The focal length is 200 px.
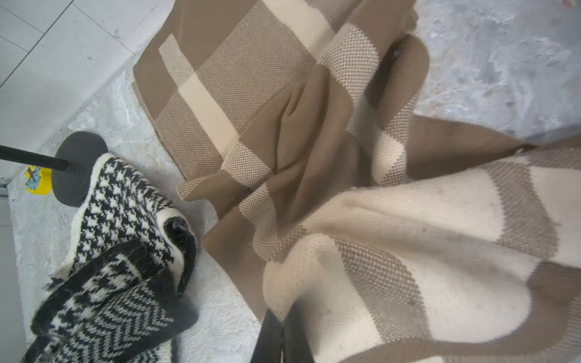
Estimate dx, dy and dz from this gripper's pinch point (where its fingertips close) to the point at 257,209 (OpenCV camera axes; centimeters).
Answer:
(-2.6, -3.1, 10.2)

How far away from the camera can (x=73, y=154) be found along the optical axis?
0.315 metres

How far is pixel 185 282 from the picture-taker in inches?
9.16

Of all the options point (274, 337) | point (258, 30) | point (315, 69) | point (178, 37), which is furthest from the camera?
point (178, 37)

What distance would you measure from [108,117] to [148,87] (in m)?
0.089

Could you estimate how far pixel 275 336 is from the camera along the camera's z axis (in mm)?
69

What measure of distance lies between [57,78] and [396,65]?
47.6 centimetres

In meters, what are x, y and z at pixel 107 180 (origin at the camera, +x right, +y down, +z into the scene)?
(-0.244, -0.009, 0.281)

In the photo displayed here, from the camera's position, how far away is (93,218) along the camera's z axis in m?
0.283

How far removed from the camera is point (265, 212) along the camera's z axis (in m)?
0.198

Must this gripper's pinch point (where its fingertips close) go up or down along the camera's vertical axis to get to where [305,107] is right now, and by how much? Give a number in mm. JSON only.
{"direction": "up", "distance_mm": 115}

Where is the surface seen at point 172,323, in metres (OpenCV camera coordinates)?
(-0.119, 0.136, 0.216)

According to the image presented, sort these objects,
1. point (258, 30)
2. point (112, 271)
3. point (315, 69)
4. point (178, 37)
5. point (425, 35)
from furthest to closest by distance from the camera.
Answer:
1. point (178, 37)
2. point (258, 30)
3. point (112, 271)
4. point (425, 35)
5. point (315, 69)

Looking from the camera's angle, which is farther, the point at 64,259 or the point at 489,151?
the point at 64,259

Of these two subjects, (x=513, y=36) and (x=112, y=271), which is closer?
(x=513, y=36)

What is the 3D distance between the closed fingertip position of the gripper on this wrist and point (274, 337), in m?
0.027

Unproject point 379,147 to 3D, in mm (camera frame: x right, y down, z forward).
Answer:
(77, -30, 163)

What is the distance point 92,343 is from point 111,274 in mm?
57

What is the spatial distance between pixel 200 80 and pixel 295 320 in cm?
28.9

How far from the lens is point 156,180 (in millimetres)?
275

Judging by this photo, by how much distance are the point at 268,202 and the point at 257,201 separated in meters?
0.011

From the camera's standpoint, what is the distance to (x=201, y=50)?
27.6 cm

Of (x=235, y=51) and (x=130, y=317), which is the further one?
(x=235, y=51)

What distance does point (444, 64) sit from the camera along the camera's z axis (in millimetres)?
186

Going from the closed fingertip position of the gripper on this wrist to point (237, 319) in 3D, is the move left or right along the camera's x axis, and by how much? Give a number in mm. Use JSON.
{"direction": "left", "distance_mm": 49}

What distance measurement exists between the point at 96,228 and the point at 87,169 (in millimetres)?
87

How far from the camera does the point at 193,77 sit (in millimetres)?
275
